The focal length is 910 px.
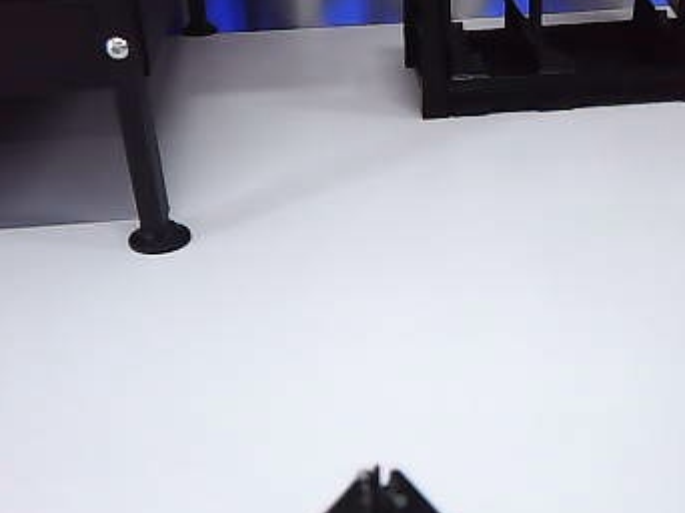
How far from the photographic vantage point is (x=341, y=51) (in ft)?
2.269

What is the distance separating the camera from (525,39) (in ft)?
1.972

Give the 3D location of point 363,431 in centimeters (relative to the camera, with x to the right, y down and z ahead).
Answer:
(0.7, 6.0, 30.6)

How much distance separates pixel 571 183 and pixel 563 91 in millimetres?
109

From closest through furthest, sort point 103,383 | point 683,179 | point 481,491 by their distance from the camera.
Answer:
point 481,491 → point 103,383 → point 683,179

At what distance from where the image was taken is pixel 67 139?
55.5 centimetres

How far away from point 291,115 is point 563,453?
1.123ft

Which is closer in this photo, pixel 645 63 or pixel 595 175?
pixel 595 175

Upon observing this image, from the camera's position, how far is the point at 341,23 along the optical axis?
2.510 ft

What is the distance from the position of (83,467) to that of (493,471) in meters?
0.133

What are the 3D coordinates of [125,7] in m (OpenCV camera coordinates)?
(-0.084, -0.096, 0.364)

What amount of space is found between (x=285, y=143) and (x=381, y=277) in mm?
168

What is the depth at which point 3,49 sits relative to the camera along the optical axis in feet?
1.201

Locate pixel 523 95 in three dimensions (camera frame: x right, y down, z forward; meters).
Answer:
(0.110, -0.098, 0.556)

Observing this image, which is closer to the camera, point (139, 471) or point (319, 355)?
point (139, 471)

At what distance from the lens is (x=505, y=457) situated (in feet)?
0.949

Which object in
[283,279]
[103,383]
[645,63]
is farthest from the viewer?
[645,63]

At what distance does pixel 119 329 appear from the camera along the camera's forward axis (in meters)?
0.370

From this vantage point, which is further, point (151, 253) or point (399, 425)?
point (151, 253)

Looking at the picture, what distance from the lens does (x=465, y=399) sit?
1.039 feet

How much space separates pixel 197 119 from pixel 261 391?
29.0cm

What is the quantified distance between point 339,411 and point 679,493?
4.52 inches

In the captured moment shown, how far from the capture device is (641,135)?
1.707 feet
